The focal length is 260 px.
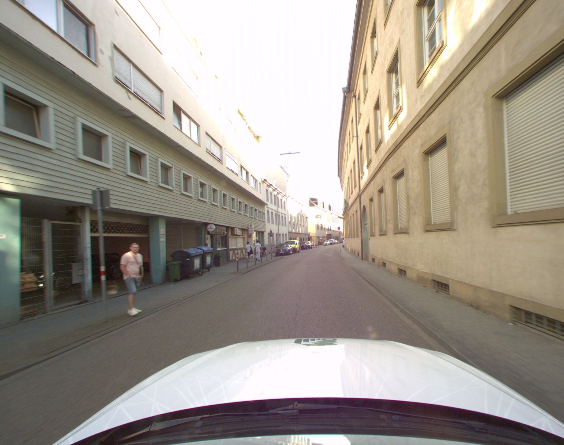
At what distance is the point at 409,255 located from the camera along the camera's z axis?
831 cm

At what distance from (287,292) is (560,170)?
20.9 feet

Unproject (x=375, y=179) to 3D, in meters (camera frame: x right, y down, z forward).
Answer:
(4.98, -2.21, 13.34)

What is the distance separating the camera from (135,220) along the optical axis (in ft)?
38.6

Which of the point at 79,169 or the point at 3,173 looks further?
the point at 79,169

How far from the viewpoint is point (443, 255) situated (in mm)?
6014

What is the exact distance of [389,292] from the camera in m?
6.61

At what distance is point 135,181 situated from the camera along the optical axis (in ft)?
35.6

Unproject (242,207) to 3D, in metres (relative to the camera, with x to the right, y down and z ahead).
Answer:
(-3.47, -1.28, 24.61)

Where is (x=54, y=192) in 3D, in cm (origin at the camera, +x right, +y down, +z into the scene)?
(-595, -74, 772)

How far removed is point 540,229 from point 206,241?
1607cm

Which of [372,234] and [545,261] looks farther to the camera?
[372,234]

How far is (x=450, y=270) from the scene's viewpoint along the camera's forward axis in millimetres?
5703

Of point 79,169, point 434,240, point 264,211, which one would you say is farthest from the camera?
point 264,211

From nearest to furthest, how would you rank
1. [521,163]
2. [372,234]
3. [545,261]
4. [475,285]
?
[545,261] < [521,163] < [475,285] < [372,234]

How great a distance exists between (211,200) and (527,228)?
54.3 feet

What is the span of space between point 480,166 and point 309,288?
5620 mm

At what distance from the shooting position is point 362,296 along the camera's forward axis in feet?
21.9

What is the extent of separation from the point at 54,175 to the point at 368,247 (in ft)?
48.1

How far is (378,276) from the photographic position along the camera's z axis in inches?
378

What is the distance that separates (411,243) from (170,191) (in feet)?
36.0

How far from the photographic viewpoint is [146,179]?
1140 cm

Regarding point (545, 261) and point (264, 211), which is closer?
point (545, 261)
